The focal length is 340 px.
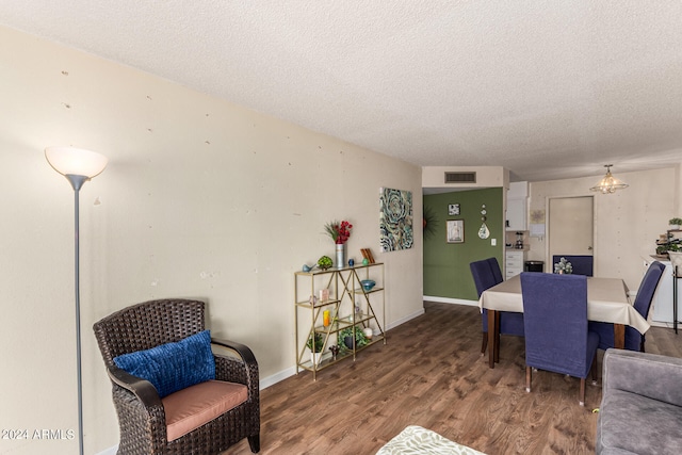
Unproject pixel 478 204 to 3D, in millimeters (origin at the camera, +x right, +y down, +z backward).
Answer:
(2434, -413, -5945)

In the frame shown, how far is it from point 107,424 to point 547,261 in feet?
25.3

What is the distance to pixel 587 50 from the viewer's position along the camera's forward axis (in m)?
1.96

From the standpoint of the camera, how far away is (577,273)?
4441mm

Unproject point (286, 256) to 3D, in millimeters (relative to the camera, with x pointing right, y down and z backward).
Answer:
(-516, 271, -3170)

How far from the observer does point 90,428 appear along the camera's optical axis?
1966 mm

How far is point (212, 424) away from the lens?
5.92 feet

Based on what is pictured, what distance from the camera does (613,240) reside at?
249 inches

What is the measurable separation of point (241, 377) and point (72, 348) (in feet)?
3.13

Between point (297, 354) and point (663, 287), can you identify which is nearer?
point (297, 354)

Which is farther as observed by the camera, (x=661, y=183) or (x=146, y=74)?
(x=661, y=183)

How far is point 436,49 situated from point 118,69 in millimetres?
1962

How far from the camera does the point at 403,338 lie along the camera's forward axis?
425 cm

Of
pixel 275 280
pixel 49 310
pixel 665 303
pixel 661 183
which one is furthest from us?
pixel 661 183

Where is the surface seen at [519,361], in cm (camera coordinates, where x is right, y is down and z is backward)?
(183, 137, -345)

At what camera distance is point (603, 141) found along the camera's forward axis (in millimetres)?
3951

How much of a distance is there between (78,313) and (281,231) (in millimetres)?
1653

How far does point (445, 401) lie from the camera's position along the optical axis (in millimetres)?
2664

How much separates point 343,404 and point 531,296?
5.59ft

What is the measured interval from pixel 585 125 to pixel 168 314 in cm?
404

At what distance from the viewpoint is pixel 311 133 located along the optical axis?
3.47m

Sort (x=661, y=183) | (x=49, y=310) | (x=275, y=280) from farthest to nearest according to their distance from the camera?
(x=661, y=183) → (x=275, y=280) → (x=49, y=310)

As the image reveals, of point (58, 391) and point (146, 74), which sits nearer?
point (58, 391)
